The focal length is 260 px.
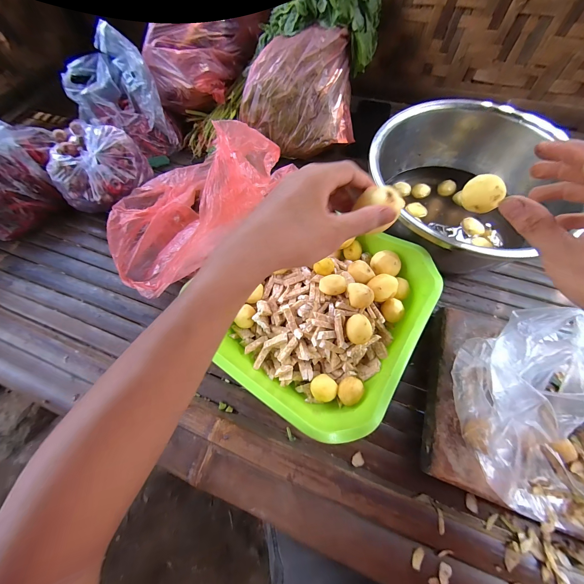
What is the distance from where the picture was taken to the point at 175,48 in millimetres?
492

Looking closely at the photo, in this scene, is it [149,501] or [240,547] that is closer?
[240,547]

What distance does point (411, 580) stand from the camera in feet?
0.911

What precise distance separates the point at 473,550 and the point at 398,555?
8.1cm

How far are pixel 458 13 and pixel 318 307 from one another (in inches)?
26.53

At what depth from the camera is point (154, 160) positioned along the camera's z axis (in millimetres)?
582

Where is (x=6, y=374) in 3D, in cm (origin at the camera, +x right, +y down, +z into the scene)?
(-43.7, 12.6, 39.2)

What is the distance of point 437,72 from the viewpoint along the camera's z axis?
58.9cm

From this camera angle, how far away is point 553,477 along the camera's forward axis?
281 millimetres

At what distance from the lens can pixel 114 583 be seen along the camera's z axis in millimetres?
728

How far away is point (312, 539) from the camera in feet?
1.000

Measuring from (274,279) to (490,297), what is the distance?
36.1 centimetres

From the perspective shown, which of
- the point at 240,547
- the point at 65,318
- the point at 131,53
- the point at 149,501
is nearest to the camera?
the point at 65,318

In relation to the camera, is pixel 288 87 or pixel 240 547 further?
pixel 240 547

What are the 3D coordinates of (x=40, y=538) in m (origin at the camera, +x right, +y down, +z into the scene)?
(-0.139, 0.136, 0.141)

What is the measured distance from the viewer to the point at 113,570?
741 millimetres

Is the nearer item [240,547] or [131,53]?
[131,53]

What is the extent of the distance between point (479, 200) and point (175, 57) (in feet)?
1.890

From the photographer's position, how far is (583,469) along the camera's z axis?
0.892 feet

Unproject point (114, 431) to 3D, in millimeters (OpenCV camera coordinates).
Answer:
(-117, 92, 169)

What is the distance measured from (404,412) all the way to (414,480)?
0.076 m

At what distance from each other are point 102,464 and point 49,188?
572 millimetres

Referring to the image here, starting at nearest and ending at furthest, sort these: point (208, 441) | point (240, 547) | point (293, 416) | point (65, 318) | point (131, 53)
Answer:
point (293, 416), point (208, 441), point (65, 318), point (131, 53), point (240, 547)
